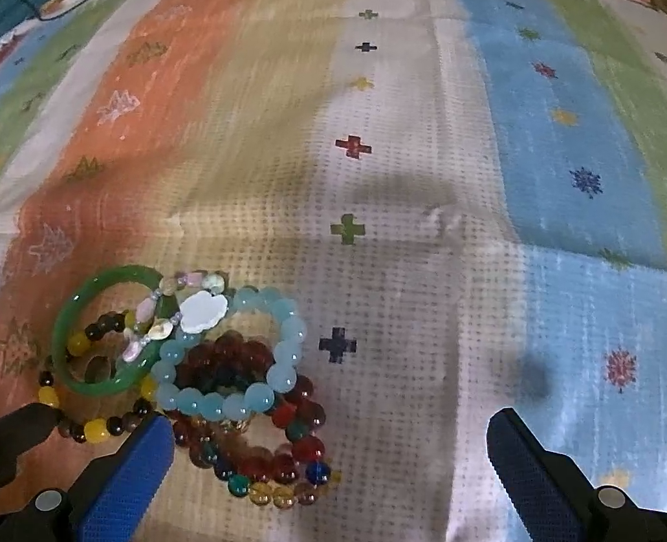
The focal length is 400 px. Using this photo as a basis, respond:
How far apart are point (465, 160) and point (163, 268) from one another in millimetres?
174

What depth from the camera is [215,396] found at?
0.152 meters

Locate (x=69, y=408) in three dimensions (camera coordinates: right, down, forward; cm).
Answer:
(-14.0, 6.8, 16.6)

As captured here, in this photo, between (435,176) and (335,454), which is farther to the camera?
(435,176)

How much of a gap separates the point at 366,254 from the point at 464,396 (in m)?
0.078

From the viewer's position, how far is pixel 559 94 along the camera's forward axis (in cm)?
23.8

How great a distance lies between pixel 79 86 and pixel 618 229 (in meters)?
0.436

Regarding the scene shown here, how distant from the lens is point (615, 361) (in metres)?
0.155

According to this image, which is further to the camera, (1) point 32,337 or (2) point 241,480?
(1) point 32,337

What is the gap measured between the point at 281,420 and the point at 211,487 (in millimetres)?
47

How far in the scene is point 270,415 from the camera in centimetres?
15.5

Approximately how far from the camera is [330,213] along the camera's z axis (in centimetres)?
19.6

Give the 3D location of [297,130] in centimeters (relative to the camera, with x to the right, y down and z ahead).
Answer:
(-2.1, -8.4, 22.6)

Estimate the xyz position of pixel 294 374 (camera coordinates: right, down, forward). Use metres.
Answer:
(-0.016, 0.040, 0.152)

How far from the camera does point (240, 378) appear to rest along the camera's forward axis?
16.8 centimetres

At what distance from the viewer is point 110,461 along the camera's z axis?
0.250ft

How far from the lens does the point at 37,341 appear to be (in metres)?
0.183

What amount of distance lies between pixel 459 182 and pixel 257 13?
0.249 meters

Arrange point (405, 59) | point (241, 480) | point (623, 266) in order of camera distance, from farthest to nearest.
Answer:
point (405, 59) → point (623, 266) → point (241, 480)

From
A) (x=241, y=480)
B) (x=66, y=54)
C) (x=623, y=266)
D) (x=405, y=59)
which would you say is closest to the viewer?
(x=241, y=480)

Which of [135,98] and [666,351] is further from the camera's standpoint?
[135,98]

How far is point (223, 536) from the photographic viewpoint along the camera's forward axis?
0.140m

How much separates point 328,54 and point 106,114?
0.582ft
